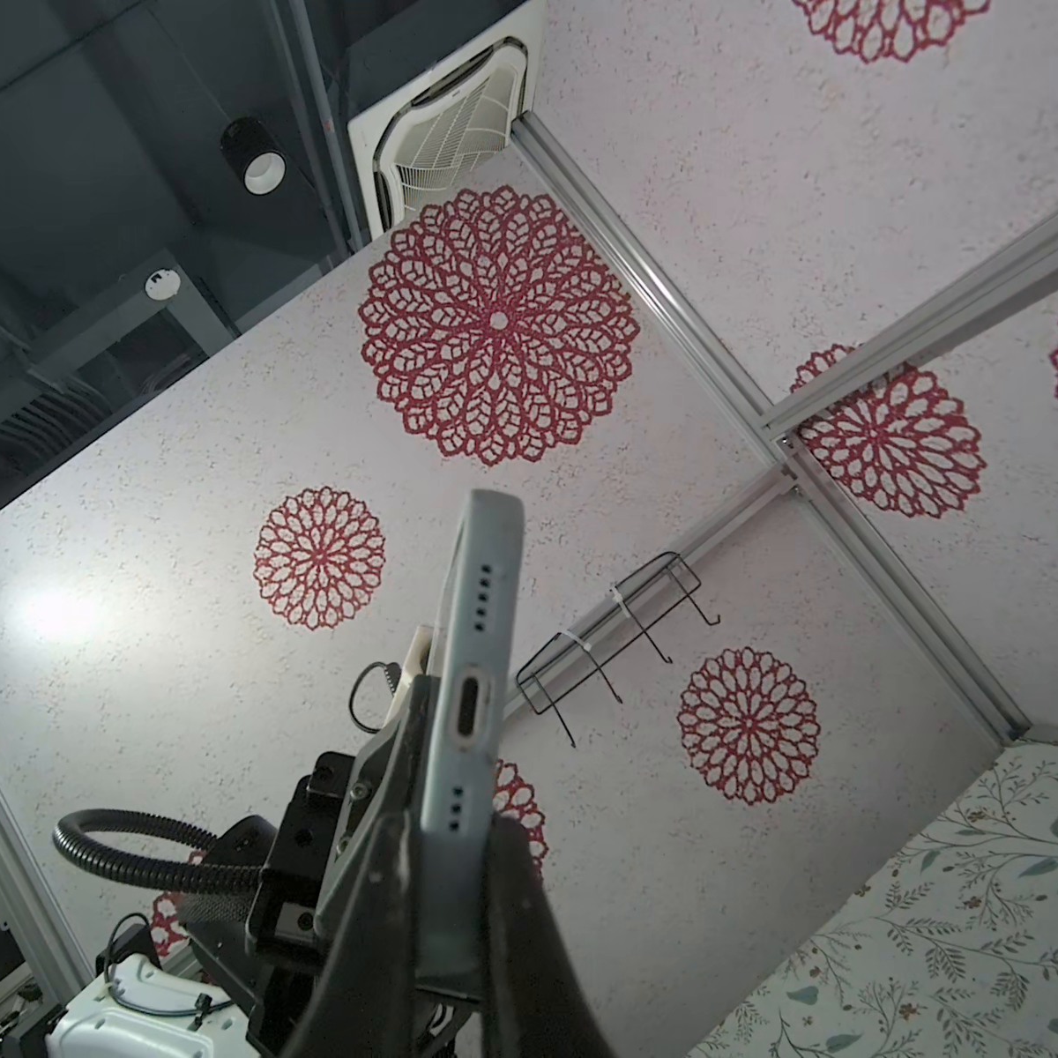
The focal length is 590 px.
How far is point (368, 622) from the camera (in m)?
0.747
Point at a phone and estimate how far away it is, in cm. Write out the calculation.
Location: (477, 607)
Edges: (428, 738), (498, 744)
Size in the image = √((498 - 428)² + (744 - 738)²) = 70 px
Physical size ≈ 1.0 cm
Depth = focal length × physical size / size in the image = 590 × 1.0 / 70 = 8.4 cm
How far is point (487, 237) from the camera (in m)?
0.836
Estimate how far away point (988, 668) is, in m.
0.690
